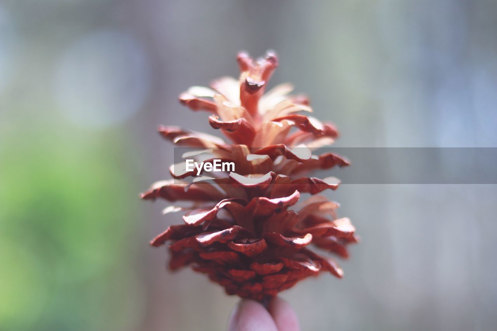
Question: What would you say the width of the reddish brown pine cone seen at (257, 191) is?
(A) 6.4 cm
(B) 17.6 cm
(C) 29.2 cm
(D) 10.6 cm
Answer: (A)

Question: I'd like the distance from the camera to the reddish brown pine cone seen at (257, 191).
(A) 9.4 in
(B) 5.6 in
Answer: (B)

